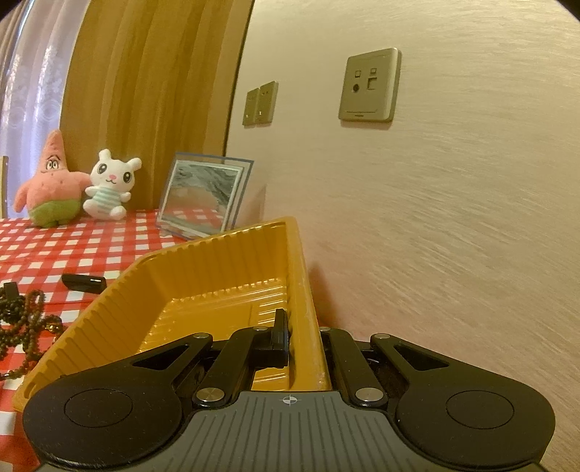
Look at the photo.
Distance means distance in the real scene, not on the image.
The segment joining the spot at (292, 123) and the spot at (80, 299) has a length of 15.8 in.
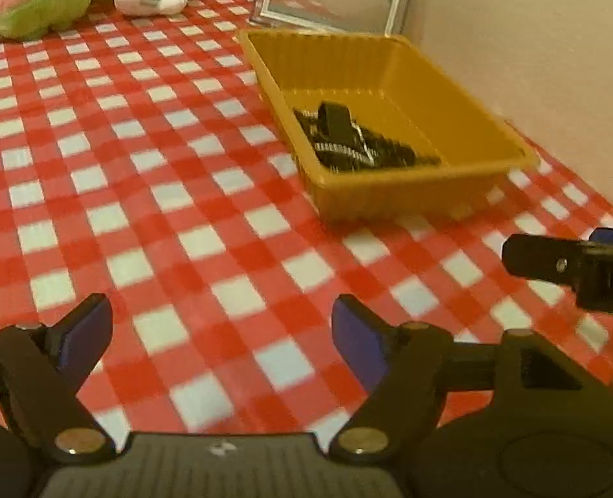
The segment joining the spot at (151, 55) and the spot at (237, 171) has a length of 9.8 in.
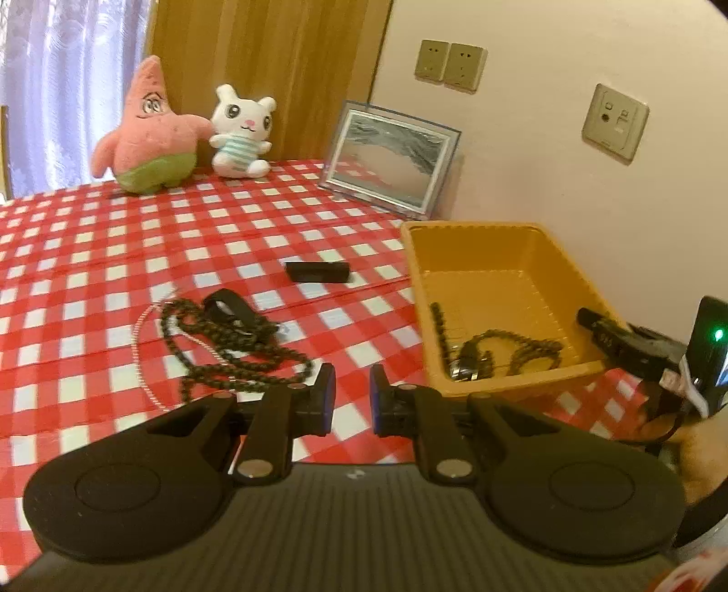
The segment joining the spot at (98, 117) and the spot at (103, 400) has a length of 53.8 in.
